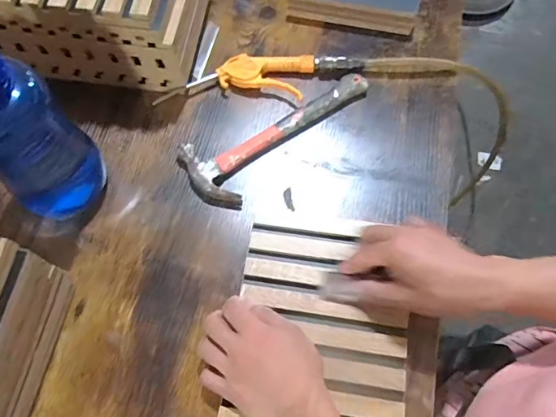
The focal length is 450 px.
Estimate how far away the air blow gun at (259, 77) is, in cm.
63.0
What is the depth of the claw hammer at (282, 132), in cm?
59.5
